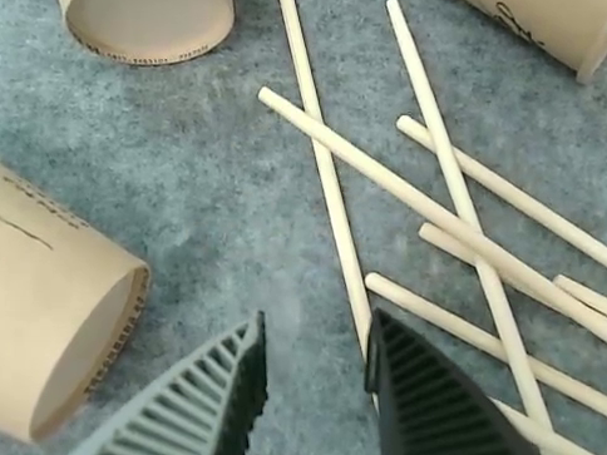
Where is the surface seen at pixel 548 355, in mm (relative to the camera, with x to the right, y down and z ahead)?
(74, 39, 168)

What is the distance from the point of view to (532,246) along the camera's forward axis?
7.11 inches

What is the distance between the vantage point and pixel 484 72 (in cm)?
20.3

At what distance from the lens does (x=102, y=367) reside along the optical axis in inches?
6.78

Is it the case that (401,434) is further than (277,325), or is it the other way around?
(277,325)

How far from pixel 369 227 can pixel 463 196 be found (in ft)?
0.10

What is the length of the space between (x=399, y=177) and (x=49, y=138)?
0.403 ft

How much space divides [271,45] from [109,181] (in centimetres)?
7.6

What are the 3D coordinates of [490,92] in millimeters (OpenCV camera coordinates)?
(67, -48, 201)

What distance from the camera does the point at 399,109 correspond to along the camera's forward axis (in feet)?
0.66

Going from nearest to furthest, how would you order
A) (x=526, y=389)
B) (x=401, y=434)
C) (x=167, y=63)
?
(x=401, y=434) → (x=526, y=389) → (x=167, y=63)

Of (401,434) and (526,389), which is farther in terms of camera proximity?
(526,389)

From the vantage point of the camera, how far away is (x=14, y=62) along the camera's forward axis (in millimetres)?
215

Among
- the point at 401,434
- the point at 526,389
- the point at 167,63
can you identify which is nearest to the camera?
the point at 401,434

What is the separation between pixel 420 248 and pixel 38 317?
112 millimetres

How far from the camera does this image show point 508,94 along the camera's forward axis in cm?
20.0

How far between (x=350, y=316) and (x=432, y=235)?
37 mm

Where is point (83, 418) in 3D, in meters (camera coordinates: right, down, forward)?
(-0.066, 0.058, 0.173)

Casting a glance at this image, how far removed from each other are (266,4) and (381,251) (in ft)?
0.35

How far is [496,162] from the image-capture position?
0.19 meters

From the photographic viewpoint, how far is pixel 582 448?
6.26 inches

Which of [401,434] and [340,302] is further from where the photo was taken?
[340,302]

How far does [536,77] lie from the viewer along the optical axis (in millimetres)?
202
